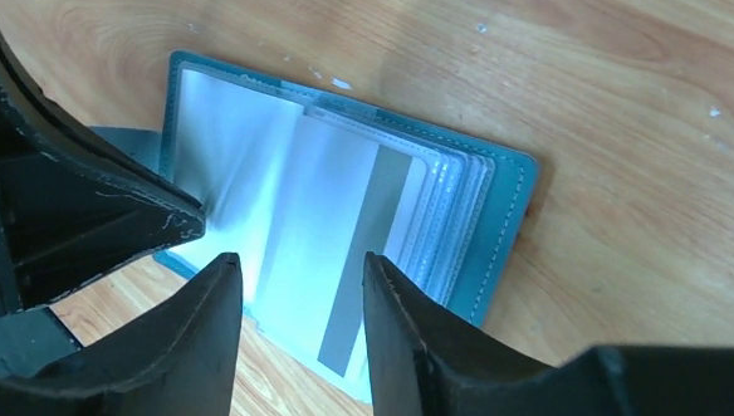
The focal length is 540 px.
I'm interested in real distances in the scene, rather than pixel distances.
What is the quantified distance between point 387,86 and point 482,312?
0.09 m

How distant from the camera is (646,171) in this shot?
16.6 centimetres

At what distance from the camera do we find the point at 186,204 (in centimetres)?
21.6

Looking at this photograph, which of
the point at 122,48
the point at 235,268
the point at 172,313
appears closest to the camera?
the point at 172,313

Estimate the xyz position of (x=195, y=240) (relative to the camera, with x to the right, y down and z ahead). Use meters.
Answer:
(-0.074, 0.014, 0.226)

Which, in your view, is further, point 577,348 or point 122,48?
point 122,48

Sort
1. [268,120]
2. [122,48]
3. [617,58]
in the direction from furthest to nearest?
[122,48] > [268,120] > [617,58]

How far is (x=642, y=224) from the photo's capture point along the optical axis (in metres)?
0.17

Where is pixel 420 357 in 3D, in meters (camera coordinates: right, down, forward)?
(0.007, 0.021, 0.078)

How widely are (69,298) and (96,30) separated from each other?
15.5 cm

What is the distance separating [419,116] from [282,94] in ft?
0.18

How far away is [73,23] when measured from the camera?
0.27 m

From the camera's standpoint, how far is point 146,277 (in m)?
0.27

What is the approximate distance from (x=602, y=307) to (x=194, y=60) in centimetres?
18.3

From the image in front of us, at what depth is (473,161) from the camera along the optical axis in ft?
0.58

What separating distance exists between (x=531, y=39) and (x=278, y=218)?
4.27 inches

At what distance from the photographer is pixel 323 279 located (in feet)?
0.65

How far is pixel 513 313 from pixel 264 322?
9.5 centimetres

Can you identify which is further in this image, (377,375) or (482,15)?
(482,15)

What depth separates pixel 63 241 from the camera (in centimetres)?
17.7

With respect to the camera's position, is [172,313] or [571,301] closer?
[172,313]

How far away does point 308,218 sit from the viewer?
0.20 m

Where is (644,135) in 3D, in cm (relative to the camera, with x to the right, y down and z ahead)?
(7.9, -2.1, 16.5)
